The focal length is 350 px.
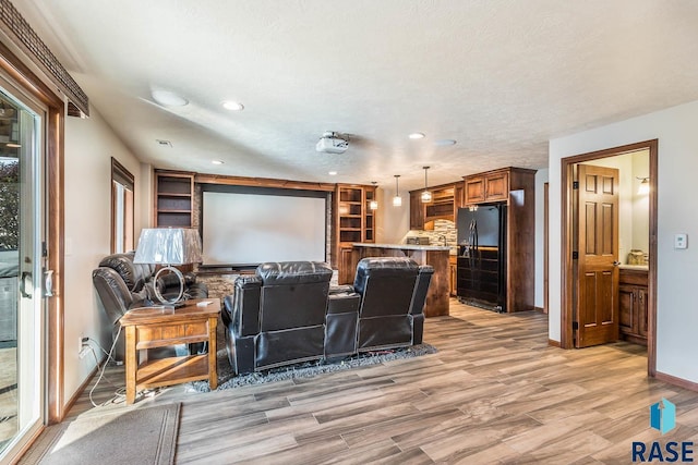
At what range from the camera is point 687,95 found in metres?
2.66

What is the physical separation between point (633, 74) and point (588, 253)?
2164 mm

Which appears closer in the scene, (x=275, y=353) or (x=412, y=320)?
(x=275, y=353)

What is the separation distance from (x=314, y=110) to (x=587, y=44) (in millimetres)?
1962

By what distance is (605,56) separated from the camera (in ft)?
6.75

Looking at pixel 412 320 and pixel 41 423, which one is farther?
pixel 412 320

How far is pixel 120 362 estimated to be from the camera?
3232 mm

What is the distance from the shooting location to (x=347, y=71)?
229cm

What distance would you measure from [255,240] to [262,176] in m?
1.28

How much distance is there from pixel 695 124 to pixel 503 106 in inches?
59.9

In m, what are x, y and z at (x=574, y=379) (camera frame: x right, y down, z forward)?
(1.94, 1.27, 2.98)

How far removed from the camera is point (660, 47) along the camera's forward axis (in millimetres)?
1964

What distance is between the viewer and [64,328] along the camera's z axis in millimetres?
2371

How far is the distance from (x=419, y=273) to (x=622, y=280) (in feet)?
8.74

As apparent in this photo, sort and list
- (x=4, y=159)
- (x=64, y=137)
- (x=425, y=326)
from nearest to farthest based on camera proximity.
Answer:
(x=4, y=159)
(x=64, y=137)
(x=425, y=326)

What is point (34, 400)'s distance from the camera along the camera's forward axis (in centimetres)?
212

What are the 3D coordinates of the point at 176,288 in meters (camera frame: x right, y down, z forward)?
(-2.40, 0.77, 4.80)

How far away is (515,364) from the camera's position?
10.9ft

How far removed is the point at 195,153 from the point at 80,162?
204 centimetres

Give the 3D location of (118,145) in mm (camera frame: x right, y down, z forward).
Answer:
(-2643, -1000, 3959)

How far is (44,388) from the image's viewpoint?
2.18 metres

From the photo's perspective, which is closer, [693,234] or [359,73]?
[359,73]

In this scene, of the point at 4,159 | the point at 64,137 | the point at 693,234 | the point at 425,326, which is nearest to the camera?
the point at 4,159
